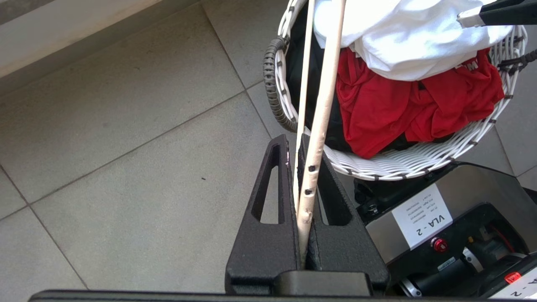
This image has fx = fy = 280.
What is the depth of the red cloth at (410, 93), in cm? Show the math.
Real size ~ 22.4 cm
Opposite edges: (340, 106), (500, 77)
Size in the image = sqrt((500 - 340)**2 + (106 - 77)**2) = 163 px
Distance = focal length * real size / size in the image = 280 * 22.4 / 163 = 38.5 cm
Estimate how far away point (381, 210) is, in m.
0.525
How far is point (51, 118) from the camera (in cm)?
63.6
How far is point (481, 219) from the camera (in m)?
0.536
